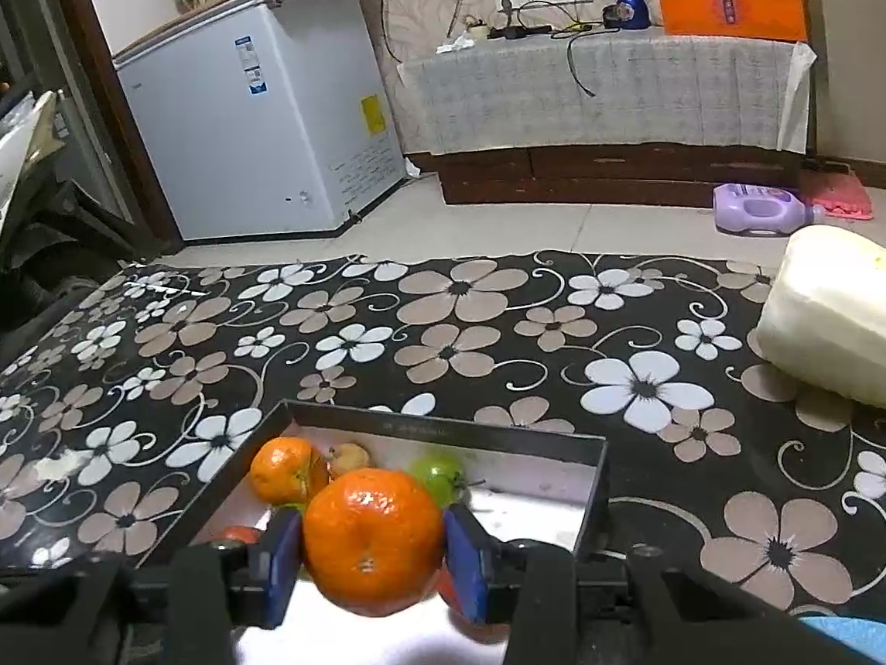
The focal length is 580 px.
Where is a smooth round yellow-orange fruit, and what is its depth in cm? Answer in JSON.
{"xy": [371, 533], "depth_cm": 12.5}
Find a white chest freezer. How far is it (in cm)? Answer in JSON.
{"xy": [259, 104], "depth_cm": 167.6}
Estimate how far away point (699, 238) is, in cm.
129.1
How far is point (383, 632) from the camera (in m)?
0.223
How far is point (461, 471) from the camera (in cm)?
26.2
